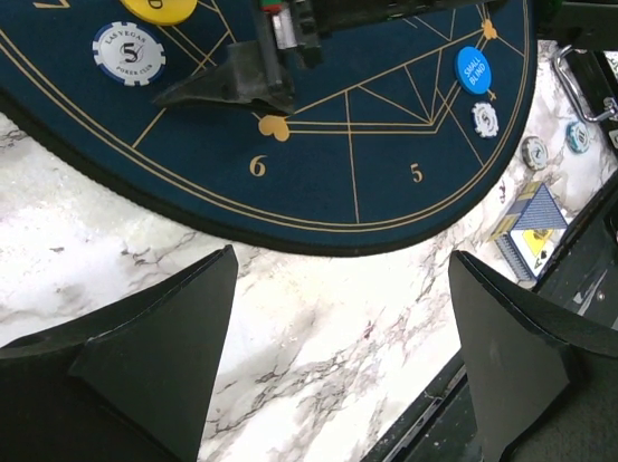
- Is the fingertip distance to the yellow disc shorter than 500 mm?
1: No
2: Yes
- 2
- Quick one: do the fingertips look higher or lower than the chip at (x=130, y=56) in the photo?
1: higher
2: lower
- 2
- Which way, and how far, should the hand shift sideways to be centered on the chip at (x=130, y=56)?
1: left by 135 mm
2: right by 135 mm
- 1
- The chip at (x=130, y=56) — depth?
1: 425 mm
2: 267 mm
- 2
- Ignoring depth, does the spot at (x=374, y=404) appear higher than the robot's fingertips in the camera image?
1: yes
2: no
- 2
